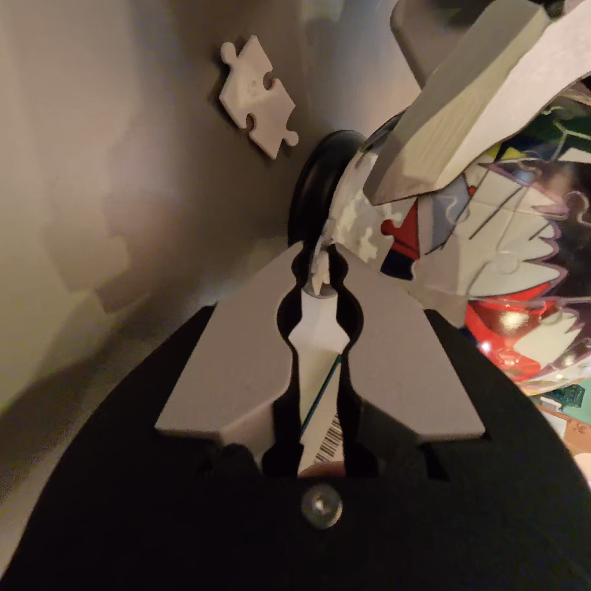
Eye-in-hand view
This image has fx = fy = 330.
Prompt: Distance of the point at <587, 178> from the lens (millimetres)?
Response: about 81 mm

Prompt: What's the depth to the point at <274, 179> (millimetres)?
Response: about 136 mm

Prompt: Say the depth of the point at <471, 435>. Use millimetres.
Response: about 63 mm

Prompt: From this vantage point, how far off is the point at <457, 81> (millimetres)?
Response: about 75 mm

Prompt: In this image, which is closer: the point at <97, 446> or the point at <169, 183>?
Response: the point at <97, 446>

